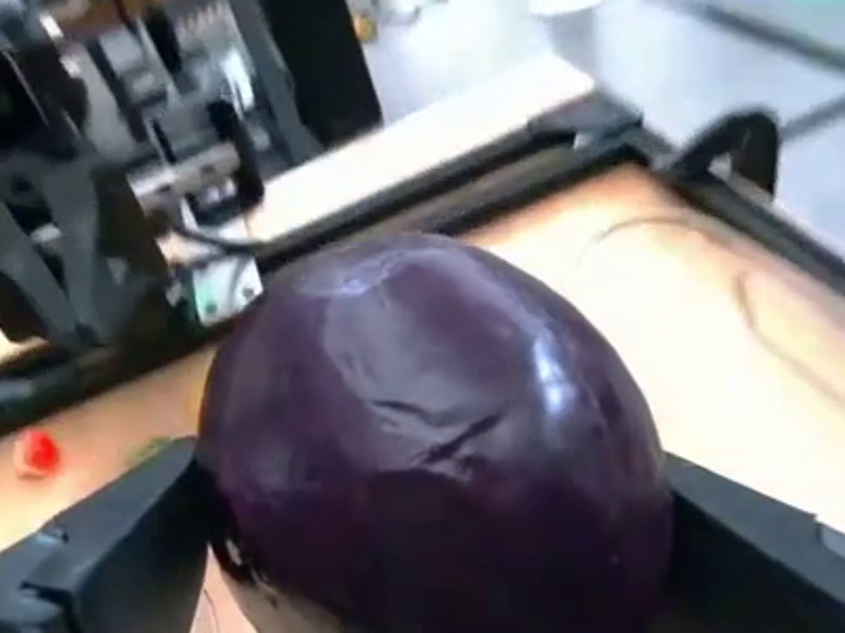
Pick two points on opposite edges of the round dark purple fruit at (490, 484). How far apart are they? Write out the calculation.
True span ≈ 5.5 cm
Opposite edges: (215, 484), (665, 484)
Apparent span = 665 - 215 = 450 px
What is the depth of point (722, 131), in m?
0.442
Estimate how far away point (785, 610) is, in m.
0.067
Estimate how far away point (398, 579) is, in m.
0.075
